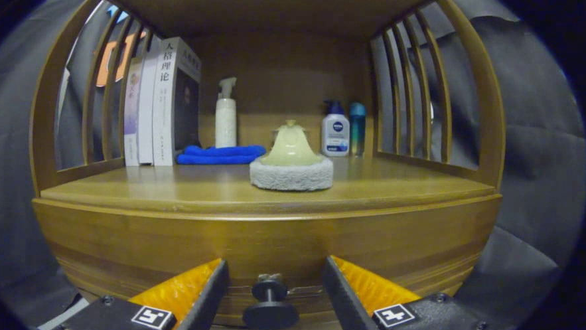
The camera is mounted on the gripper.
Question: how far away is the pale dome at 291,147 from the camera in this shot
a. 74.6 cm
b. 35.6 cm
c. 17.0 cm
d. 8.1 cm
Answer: c.

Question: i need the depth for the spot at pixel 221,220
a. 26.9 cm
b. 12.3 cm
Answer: b.

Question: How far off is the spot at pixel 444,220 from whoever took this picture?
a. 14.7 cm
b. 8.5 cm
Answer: a.

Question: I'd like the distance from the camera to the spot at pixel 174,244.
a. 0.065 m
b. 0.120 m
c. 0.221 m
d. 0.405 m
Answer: b.

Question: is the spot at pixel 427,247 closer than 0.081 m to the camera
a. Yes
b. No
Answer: b.

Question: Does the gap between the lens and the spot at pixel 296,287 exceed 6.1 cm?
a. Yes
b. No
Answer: a.

